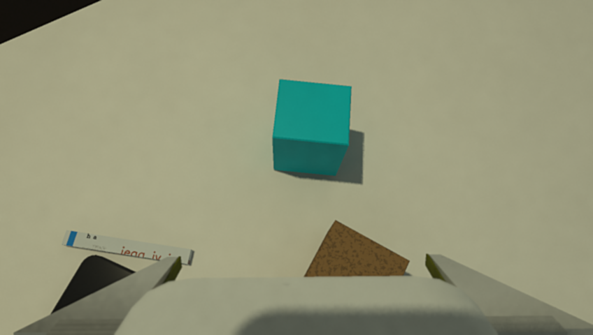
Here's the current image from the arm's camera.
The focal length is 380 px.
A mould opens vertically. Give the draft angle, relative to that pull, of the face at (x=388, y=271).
roughly 90 deg
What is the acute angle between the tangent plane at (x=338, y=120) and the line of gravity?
roughly 90 deg
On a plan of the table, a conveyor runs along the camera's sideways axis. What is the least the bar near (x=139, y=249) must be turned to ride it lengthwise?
roughly 8 deg
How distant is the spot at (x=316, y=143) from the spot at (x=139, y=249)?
roughly 167mm
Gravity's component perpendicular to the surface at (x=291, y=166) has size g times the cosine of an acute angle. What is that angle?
roughly 90 deg
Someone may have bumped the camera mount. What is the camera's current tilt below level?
roughly 70 deg
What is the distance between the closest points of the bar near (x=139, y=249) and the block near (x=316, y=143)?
roughly 97mm
